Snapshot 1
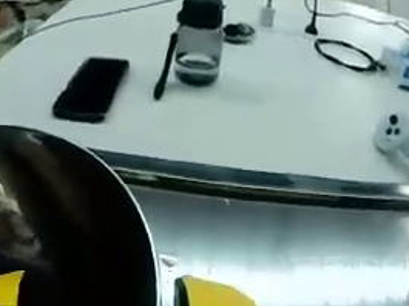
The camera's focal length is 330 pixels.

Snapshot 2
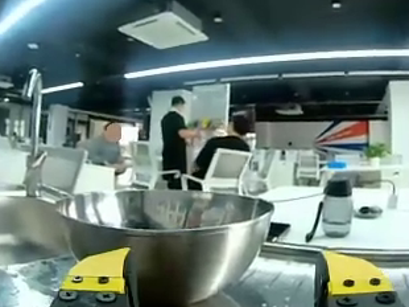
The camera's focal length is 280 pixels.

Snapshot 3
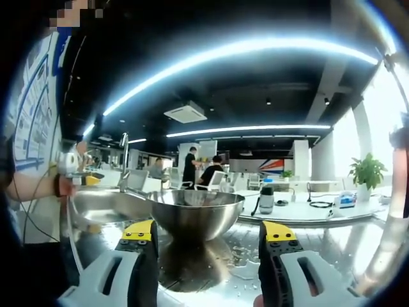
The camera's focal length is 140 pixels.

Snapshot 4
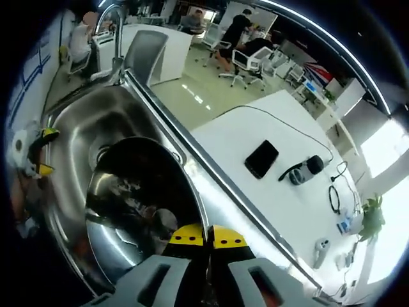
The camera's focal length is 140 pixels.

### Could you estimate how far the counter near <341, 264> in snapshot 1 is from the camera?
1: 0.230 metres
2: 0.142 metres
1

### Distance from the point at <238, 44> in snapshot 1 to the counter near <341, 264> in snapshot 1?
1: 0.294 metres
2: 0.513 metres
2

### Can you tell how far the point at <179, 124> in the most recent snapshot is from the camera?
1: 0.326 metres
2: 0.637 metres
1

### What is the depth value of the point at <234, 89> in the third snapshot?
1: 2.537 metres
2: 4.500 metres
1

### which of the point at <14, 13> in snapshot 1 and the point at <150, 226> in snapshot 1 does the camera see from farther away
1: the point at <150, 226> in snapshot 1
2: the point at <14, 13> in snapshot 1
2

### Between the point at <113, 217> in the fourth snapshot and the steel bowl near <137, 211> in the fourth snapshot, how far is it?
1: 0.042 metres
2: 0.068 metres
1

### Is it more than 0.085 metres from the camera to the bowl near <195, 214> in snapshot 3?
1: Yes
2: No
1

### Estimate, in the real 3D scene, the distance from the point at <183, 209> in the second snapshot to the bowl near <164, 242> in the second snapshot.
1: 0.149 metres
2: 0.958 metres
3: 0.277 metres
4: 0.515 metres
1

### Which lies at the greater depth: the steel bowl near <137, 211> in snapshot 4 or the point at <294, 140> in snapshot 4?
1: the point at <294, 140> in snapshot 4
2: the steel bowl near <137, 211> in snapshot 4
1

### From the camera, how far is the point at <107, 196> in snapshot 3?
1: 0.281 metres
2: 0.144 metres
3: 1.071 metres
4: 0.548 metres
4

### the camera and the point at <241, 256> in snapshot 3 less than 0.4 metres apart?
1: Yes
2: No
1

